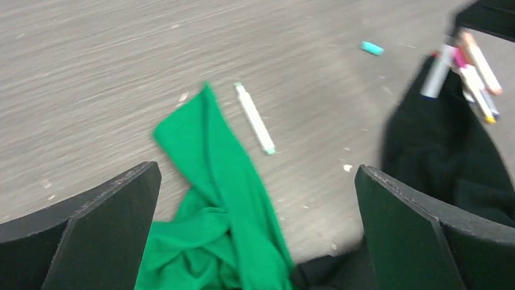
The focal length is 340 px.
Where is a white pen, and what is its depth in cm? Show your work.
Pixel: (262, 134)
Edge pixels: (237, 83), (272, 154)
Span in the image = sqrt((272 - 237)^2 + (154 - 83)^2) = 79 px
True span: about 11.3 cm
Depth = focal length * true span / span in the image = 340 * 11.3 / 79 = 48.6 cm
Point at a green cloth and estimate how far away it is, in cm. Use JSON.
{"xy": [216, 267], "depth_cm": 35.2}
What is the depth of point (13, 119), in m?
0.40
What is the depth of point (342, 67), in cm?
52.2
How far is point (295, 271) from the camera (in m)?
0.35
